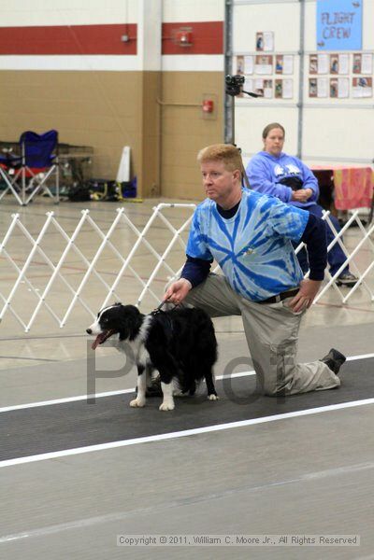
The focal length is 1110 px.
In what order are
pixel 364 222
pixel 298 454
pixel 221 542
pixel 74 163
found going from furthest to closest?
pixel 74 163
pixel 364 222
pixel 298 454
pixel 221 542

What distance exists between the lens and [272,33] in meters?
14.7

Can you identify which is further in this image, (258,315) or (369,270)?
(369,270)

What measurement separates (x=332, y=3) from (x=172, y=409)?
390 inches

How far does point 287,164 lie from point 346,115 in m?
6.35

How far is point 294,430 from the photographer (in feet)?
15.4

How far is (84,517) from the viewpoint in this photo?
3.66 m

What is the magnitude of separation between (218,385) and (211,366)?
375 millimetres

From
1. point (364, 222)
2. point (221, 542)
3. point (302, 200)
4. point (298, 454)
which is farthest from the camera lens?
point (364, 222)

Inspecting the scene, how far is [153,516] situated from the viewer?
365cm

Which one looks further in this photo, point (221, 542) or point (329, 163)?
point (329, 163)

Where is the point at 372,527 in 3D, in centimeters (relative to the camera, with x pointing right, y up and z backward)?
(60, -80, -355)

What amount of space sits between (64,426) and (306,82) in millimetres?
10344

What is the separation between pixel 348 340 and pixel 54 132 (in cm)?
904

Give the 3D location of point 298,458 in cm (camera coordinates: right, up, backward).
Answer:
(43, -69, -429)

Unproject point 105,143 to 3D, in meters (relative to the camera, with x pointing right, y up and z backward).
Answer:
(-1.21, 2.03, -16.39)

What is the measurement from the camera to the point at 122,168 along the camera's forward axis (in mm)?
16078

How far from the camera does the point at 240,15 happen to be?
49.3 ft

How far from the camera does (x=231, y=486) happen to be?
13.0ft

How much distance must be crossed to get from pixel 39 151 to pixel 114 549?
1198 cm

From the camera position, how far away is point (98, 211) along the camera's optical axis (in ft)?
47.2

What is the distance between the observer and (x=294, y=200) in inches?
302

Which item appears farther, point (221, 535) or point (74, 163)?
point (74, 163)
